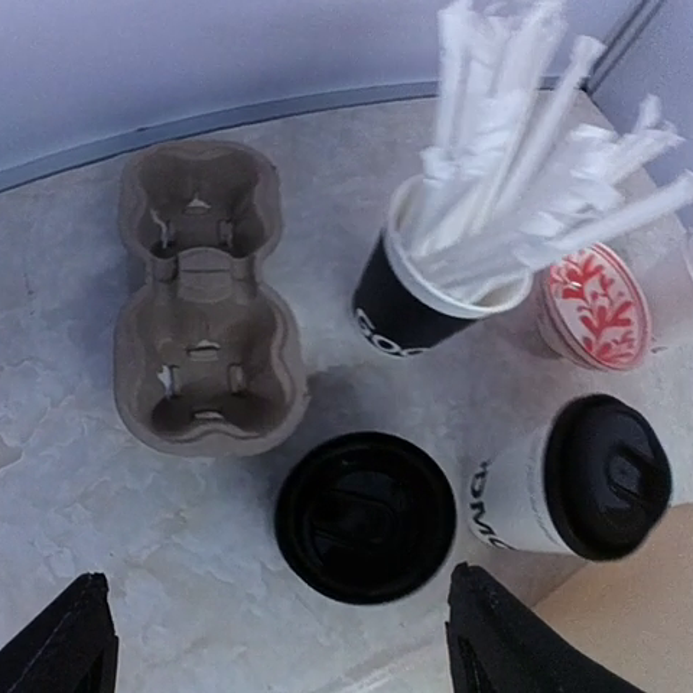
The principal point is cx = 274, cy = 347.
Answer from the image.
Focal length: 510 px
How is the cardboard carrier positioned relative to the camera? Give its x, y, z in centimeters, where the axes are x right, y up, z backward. [-4.3, 2.5, -29.6]
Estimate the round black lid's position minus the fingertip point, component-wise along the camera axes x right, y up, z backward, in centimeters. [4.5, -3.7, -15.8]
